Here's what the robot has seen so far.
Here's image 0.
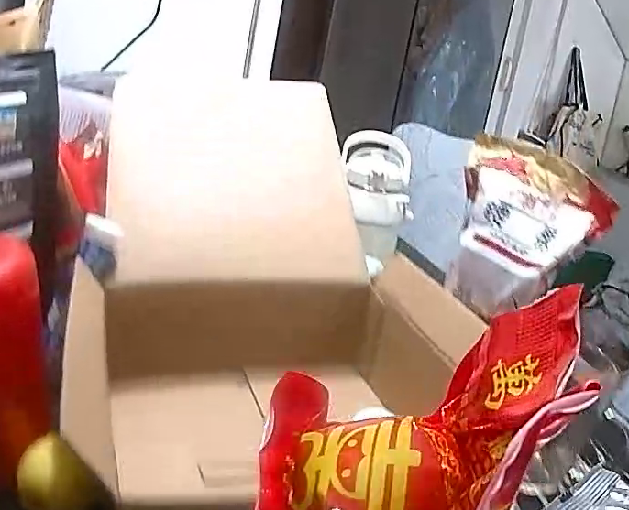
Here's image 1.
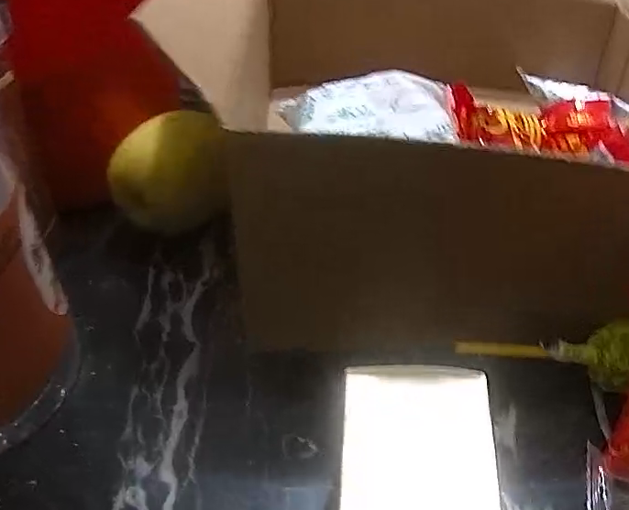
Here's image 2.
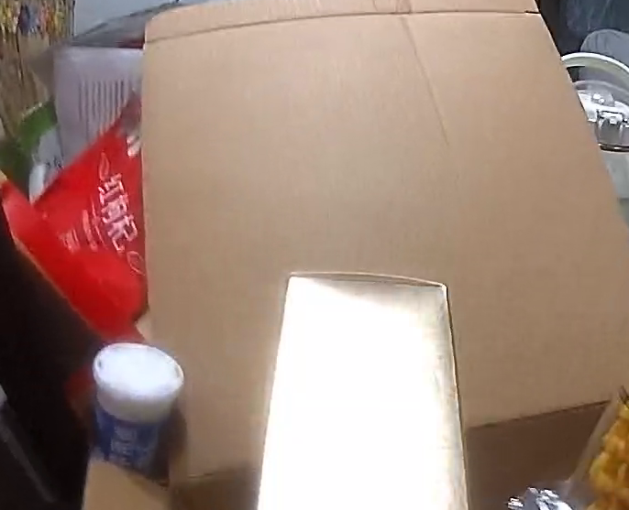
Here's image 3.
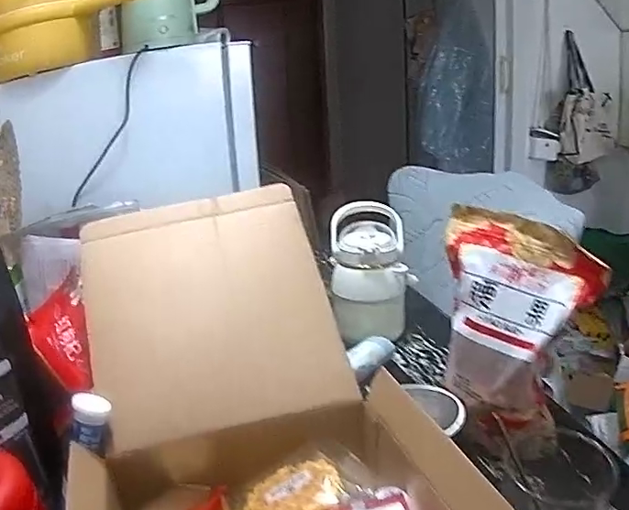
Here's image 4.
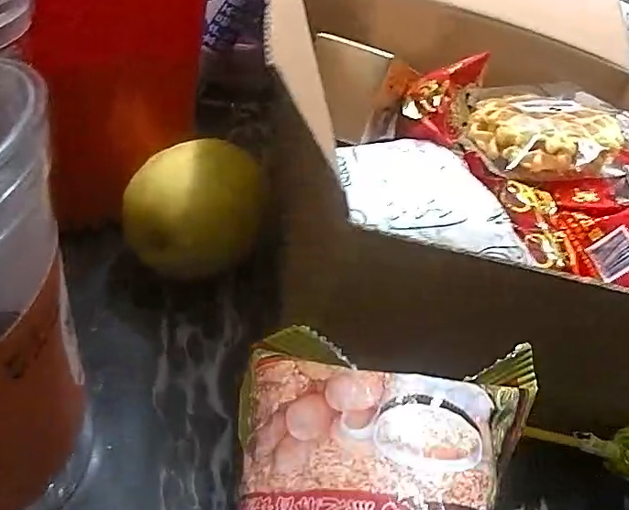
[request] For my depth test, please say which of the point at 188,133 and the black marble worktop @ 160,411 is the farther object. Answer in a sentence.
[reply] Of the point at 188,133 and the black marble worktop @ 160,411, the one with the larger depth is the point at 188,133.
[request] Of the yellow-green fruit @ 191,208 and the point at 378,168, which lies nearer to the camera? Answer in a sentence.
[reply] Out of the yellow-green fruit @ 191,208 and the point at 378,168, closest to the camera is the yellow-green fruit @ 191,208.
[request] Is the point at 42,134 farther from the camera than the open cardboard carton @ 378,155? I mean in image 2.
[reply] Yes.
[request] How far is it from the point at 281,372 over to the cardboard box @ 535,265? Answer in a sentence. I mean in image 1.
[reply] From the point at 281,372 to the cardboard box @ 535,265 it is 9.2 cm.
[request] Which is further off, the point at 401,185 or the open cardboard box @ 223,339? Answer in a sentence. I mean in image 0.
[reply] Looking at the point at 401,185 and the open cardboard box @ 223,339, the one further back is the point at 401,185.
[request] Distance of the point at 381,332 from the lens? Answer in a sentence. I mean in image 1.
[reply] The point at 381,332 appears at a camera distance of 18.6 cm.
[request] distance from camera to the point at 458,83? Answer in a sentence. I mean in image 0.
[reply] The z-distance from the camera to the point at 458,83 is 226.7 cm.
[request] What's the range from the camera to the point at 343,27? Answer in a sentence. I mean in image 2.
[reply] As far as I can tell, the point at 343,27 is 29.3 cm from the camera.
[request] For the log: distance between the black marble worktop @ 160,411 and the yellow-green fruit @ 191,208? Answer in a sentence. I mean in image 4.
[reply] Taking depth into account, the black marble worktop @ 160,411 and the yellow-green fruit @ 191,208 are 7.0 cm apart.
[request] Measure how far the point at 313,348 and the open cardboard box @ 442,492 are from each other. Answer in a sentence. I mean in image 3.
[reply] The estimated distance from the open cardboard box @ 442,492 to the point at 313,348 is 19.2 cm.
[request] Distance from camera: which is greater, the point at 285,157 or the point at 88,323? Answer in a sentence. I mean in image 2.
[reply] Ranking the point at 285,157 and the point at 88,323 by depth, the farther comes out as the point at 285,157.
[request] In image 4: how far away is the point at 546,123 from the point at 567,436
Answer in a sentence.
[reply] The 3D distance between the point at 567,436 and the point at 546,123 comes to 16.8 cm.
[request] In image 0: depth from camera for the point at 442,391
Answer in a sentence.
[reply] Relative to the camera, the point at 442,391 sits at a depth of 39.4 cm.
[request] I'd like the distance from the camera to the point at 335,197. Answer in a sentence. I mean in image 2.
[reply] The point at 335,197 is at a depth of 25.0 cm.
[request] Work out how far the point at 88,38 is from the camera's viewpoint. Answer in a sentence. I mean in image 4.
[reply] The range from the camera to the point at 88,38 is 17.5 cm.
